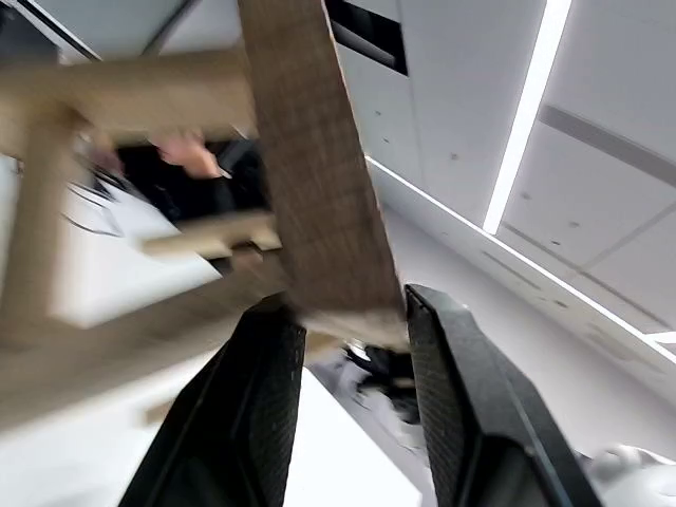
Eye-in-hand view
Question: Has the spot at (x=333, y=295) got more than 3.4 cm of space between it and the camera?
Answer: Yes

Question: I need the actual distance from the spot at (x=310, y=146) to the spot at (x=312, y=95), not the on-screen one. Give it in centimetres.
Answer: 1.6 cm

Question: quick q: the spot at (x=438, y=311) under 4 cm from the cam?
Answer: No

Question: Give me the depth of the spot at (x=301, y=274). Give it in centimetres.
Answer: 8.4 cm

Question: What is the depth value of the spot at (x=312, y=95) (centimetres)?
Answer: 9.3 cm

